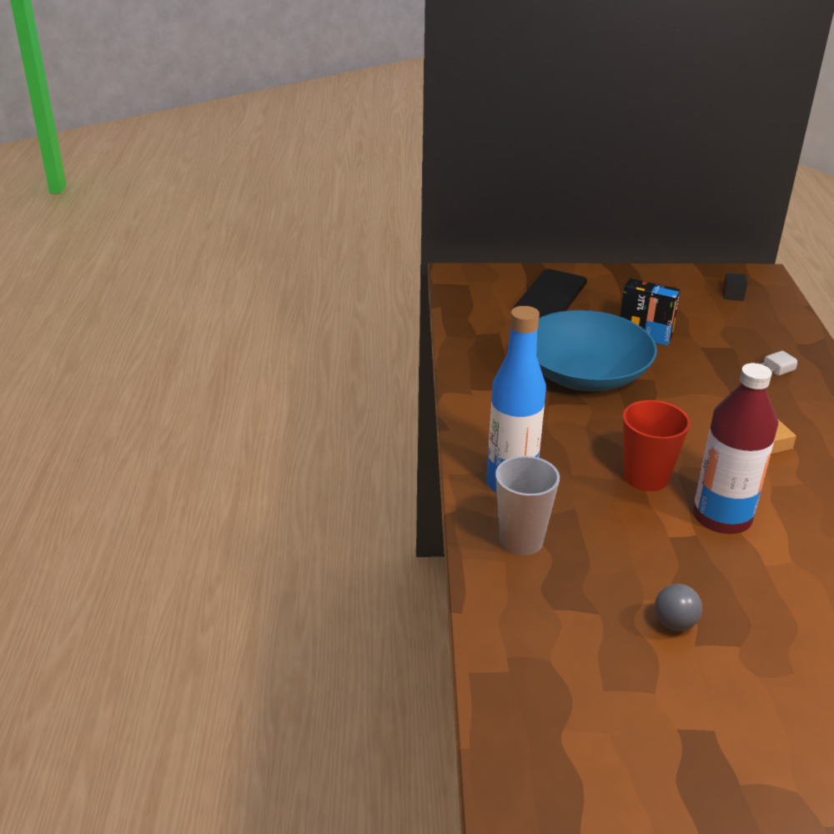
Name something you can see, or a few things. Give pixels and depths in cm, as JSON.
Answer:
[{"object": "bottle", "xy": [517, 396], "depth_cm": 114.5}, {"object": "block", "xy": [735, 287], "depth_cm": 161.3}]

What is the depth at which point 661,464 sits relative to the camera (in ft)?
3.96

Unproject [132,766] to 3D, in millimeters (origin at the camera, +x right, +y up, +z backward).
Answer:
(-479, -587, -1748)

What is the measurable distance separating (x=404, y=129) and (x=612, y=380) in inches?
123.43

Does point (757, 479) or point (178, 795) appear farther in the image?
point (178, 795)

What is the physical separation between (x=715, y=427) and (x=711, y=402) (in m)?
0.28

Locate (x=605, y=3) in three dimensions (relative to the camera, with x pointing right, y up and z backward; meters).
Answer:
(0.279, 0.613, -1.542)

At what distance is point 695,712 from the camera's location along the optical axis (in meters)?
0.97

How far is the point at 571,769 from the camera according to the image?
0.92 m

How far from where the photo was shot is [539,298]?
63.14 inches

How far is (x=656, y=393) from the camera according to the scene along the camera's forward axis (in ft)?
4.62

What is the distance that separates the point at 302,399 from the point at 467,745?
177.8cm

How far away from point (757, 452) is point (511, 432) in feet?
0.87

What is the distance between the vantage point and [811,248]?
3.40m

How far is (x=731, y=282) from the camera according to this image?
160.9 centimetres

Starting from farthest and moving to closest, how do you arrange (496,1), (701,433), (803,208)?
(803,208) > (496,1) > (701,433)

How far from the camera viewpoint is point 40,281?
3.15 meters

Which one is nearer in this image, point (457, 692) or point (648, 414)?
point (457, 692)
